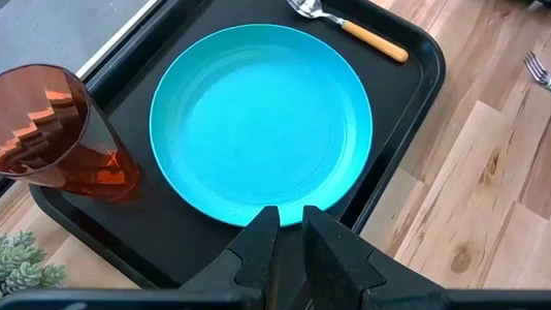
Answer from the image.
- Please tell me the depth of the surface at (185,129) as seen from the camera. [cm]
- 40.0 centimetres
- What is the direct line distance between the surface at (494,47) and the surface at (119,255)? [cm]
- 55.8 centimetres
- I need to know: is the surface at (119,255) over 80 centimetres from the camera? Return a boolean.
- false
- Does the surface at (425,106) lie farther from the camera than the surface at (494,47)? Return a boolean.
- false
